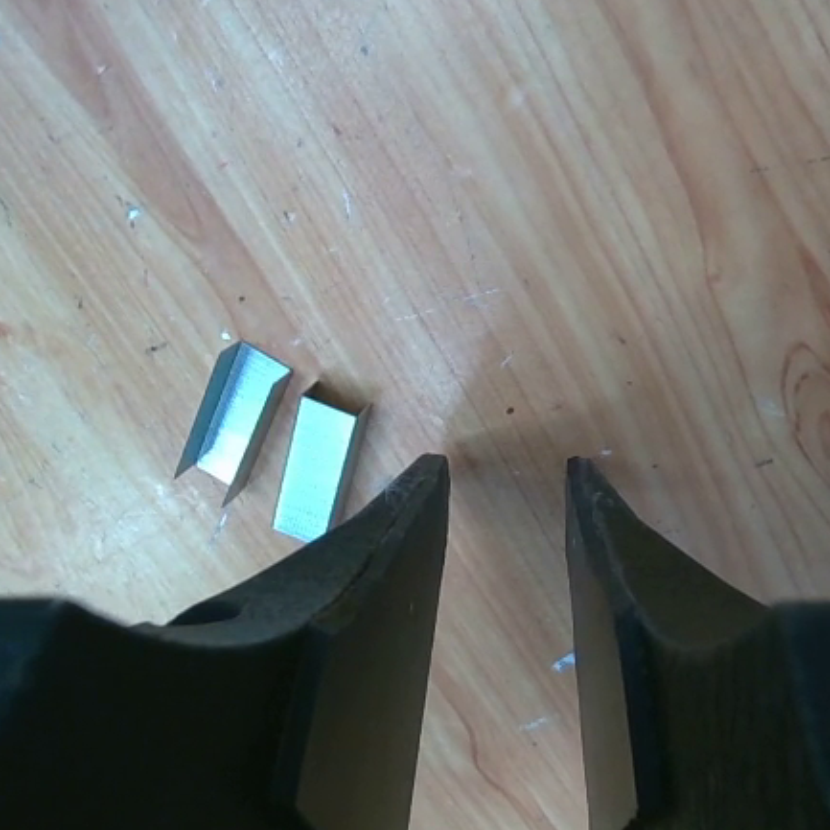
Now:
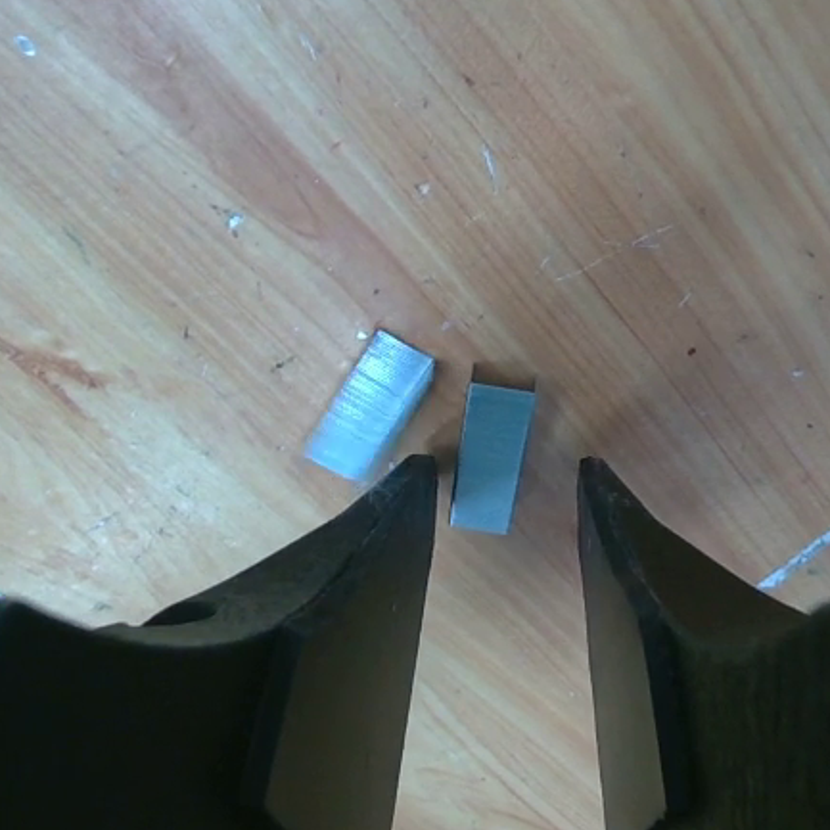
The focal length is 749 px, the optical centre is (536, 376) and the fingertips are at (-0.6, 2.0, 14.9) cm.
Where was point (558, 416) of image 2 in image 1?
[385, 445]
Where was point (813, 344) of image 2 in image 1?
[622, 426]
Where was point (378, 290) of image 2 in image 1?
[243, 298]
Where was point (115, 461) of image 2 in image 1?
[4, 407]
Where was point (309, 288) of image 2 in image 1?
[186, 284]
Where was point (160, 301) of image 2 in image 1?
[63, 271]
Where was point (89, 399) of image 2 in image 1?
out of view
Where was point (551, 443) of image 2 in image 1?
[376, 469]
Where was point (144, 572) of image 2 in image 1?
[11, 516]
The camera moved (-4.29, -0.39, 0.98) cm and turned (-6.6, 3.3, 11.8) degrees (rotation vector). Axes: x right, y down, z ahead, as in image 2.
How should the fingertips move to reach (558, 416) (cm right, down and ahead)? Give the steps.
Same point in image 1: (385, 445)
Lens distortion: small
Without the rotation = (385, 445) rotated by (6.6, -3.3, -11.8) degrees = (350, 393)
Disparity in x = 350 - 558 = -208 px
Pixels from centre = 350 - 536 = -186 px
Depth = (focal length * move right - pixels from centre * move ahead) / disparity = (749 * (-4.29) - (-186) * 0.98) / (-208) = (-3213.21 - (-182.28)) / (-208) = -3030.93 / (-208) = 14.6 cm
Right of the camera = (x - centre x) * depth / focal length = (558 - 536) * 14.6 / 749 = 0.4 cm
Down from the camera = (y - centre y) * depth / focal length = (416 - 376) * 14.6 / 749 = 0.8 cm
Offset = (right, down, depth) - fingertips = (0.4, 0.8, 14.6) - (-0.6, 2.0, 14.9) = (1.0, -1.2, -0.3) cm
Between the fingers? maybe
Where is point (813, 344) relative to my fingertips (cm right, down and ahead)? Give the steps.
Same point in image 1: (622, 426)
Lens distortion: small
Without the rotation = (622, 426) rotated by (6.6, -3.3, -11.8) degrees = (578, 326)
Disparity in x = 578 - 813 = -235 px
Pixels from centre = 578 - 536 = 42 px
Depth = (focal length * move right - pixels from centre * move ahead) / disparity = (749 * (-4.29) - 42 * 0.98) / (-235) = (-3213.21 - 41.16) / (-235) = -3254.37 / (-235) = 13.8 cm
Right of the camera = (x - centre x) * depth / focal length = (813 - 536) * 13.8 / 749 = 5.1 cm
Down from the camera = (y - centre y) * depth / focal length = (344 - 376) * 13.8 / 749 = -0.6 cm
Offset = (right, down, depth) - fingertips = (5.1, -0.6, 13.8) - (-0.6, 2.0, 14.9) = (5.7, -2.6, -1.1) cm
Between the fingers? no
